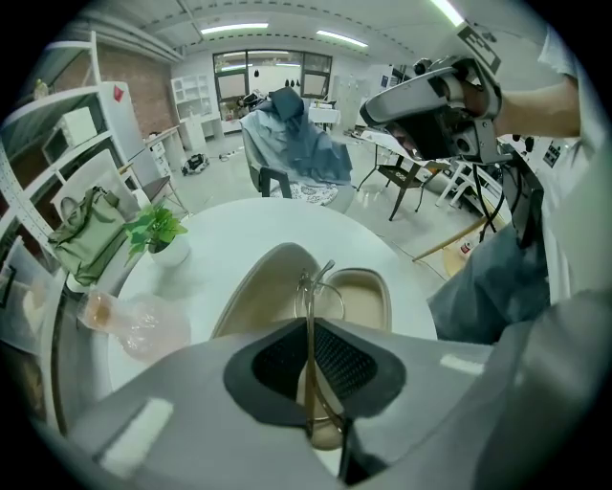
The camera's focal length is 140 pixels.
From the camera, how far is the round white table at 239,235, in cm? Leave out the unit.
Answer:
21.9
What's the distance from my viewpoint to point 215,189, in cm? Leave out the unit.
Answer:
146.8
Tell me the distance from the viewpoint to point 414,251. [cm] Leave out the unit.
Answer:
109.2
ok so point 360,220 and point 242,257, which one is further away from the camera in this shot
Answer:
point 360,220
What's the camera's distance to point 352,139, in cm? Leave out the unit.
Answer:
320.1
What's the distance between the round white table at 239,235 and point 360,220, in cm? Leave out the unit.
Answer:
121.5
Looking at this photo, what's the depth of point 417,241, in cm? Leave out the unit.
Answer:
115.9
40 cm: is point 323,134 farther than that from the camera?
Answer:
yes
